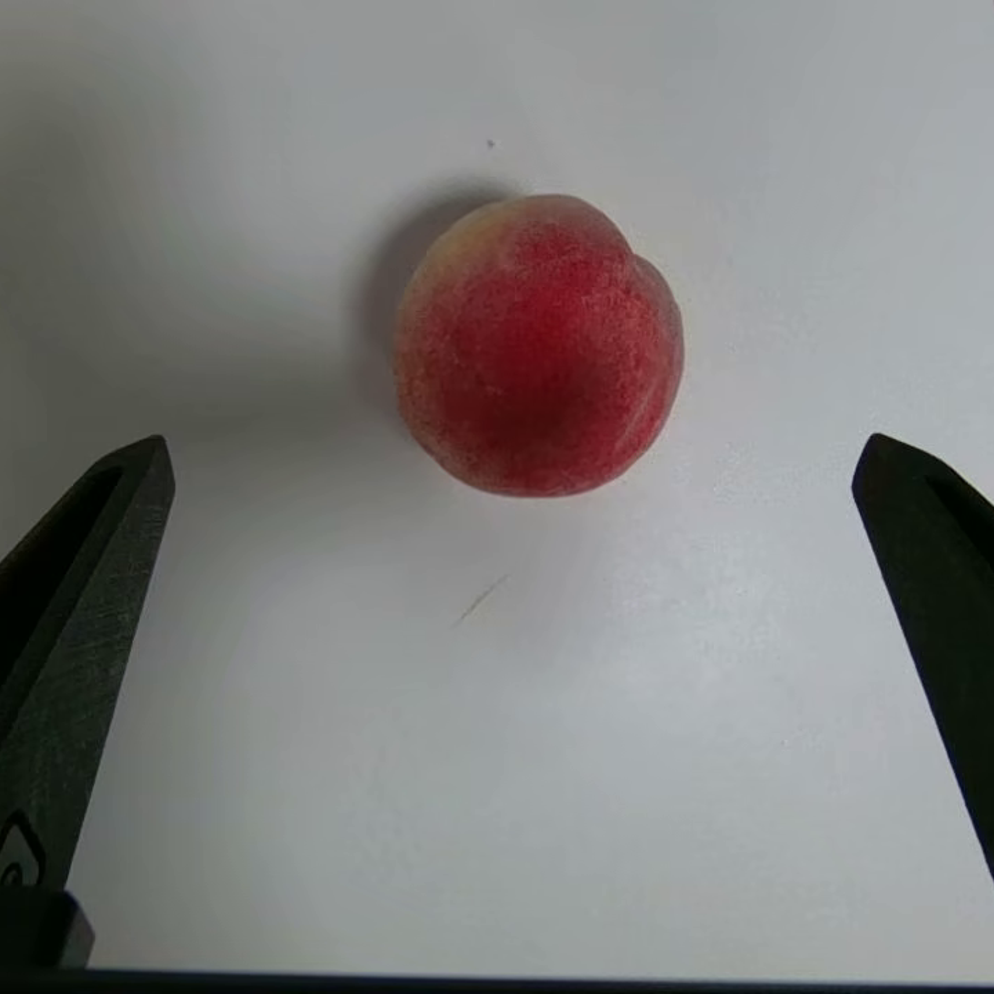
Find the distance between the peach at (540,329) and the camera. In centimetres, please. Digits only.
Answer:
19.1
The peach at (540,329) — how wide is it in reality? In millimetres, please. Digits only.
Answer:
67
